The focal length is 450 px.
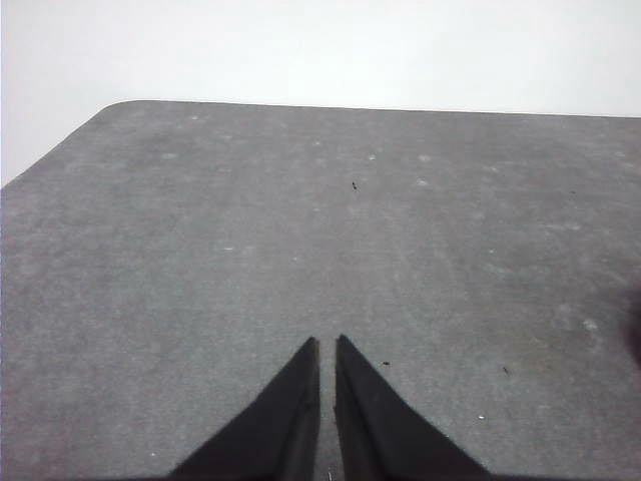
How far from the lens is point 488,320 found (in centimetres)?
31.6

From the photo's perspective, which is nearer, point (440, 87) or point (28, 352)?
point (28, 352)

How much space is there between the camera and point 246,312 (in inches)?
12.23

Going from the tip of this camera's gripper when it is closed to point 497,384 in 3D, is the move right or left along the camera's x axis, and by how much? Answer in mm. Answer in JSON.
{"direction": "right", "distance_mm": 99}

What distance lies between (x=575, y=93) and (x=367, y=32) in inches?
13.76

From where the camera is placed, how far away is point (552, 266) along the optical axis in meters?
0.374

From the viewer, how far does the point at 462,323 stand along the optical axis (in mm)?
311

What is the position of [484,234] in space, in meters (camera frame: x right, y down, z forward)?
(0.141, -0.005, 0.412)

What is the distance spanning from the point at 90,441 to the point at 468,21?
0.671 meters

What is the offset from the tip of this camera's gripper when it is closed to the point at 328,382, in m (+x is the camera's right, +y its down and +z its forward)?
(-0.001, 0.052, 0.141)

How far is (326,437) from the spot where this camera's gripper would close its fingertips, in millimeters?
134

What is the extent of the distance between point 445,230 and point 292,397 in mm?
346

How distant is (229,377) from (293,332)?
51 millimetres

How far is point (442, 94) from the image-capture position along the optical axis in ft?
2.328

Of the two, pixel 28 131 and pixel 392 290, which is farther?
pixel 28 131

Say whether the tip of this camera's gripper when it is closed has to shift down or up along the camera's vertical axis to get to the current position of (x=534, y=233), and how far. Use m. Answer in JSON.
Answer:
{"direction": "up", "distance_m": 0.036}

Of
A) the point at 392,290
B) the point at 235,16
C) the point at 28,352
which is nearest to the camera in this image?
the point at 28,352

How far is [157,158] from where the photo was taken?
0.518 metres

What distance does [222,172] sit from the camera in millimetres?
495

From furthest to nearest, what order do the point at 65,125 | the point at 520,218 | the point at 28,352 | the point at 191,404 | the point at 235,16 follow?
the point at 65,125 > the point at 235,16 > the point at 520,218 > the point at 28,352 > the point at 191,404

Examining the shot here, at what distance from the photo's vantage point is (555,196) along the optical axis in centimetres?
48.3

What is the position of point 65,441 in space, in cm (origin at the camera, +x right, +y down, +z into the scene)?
(-13.0, 10.0, 22.6)

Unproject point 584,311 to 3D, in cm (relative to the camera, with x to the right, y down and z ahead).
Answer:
(18.4, 5.0, 32.9)

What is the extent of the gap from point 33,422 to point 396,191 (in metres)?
0.360

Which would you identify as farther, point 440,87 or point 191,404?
point 440,87

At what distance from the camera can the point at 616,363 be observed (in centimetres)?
28.7

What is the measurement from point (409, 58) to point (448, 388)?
1.794ft
